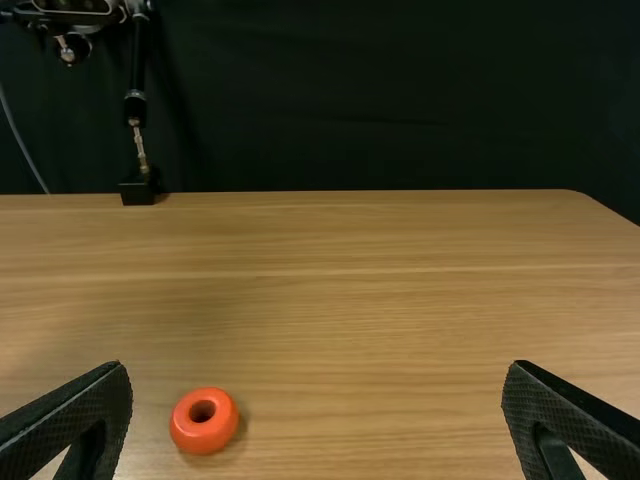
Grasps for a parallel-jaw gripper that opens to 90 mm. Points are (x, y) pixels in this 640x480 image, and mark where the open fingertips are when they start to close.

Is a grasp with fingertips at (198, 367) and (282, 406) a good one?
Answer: No

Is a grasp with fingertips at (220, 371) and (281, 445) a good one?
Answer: No

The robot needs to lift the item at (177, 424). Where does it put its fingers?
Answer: [[155, 446], [253, 411]]

